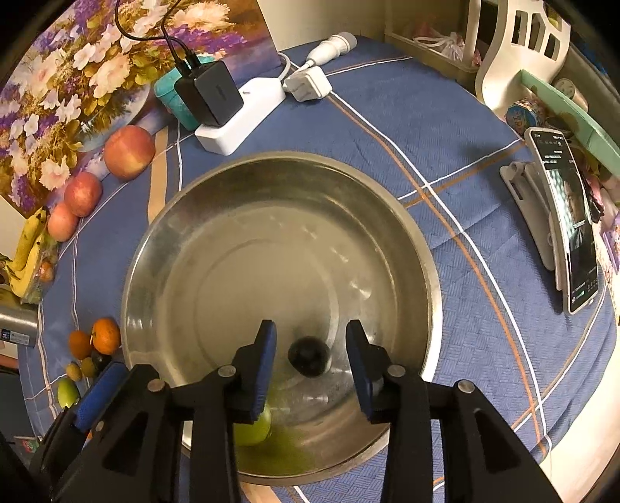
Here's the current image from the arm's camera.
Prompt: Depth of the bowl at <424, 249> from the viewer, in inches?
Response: Around 4.9 inches.

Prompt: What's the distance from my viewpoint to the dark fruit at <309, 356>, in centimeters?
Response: Maybe 12.7 centimeters.

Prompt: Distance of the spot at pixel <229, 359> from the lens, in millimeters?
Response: It's roughly 158 millimeters from the lens.

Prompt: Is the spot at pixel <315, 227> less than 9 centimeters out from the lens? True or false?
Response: False.

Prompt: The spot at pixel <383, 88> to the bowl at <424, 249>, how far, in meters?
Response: It's about 0.230 meters.

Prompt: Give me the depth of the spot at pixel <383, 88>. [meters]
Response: 0.221 meters.

